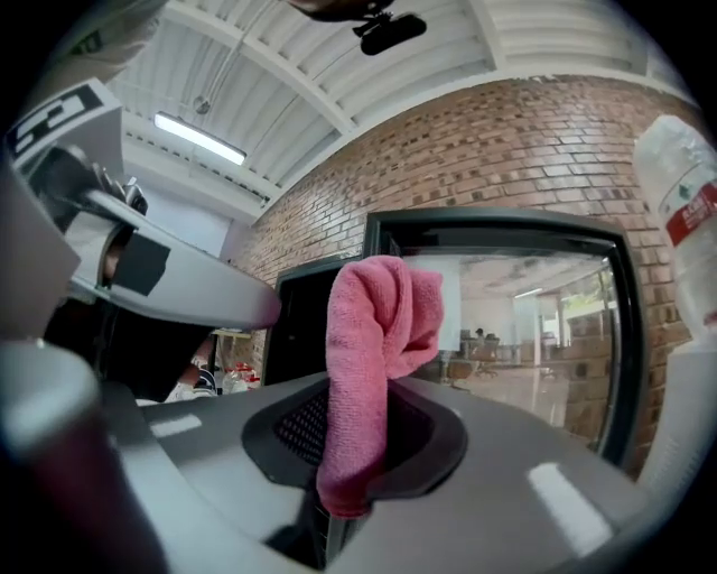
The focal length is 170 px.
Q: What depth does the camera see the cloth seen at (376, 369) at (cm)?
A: 7.7 cm
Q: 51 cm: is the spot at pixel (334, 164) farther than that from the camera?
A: yes
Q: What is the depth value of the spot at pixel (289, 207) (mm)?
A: 1601 mm
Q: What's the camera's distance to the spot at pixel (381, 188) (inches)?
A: 32.4 in
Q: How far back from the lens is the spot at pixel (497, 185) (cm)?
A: 46.4 cm
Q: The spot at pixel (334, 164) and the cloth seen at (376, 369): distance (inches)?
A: 64.3 in
